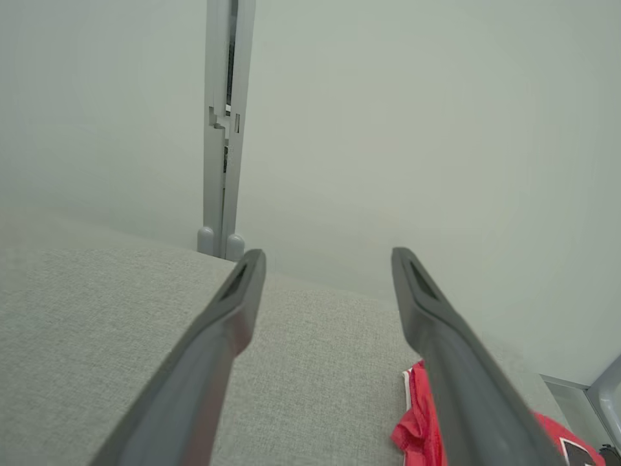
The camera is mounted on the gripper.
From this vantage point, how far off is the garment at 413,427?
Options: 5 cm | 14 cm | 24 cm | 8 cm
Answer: 24 cm
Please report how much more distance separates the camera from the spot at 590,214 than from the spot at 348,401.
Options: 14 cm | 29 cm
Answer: 29 cm
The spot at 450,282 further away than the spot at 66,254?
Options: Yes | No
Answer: Yes
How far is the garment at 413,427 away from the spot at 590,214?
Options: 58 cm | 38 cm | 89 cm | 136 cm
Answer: 58 cm
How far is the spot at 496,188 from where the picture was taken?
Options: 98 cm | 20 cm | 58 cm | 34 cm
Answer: 58 cm
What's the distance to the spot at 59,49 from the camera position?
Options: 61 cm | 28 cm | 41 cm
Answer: 61 cm
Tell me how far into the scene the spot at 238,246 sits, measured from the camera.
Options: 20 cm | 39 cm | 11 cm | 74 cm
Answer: 74 cm
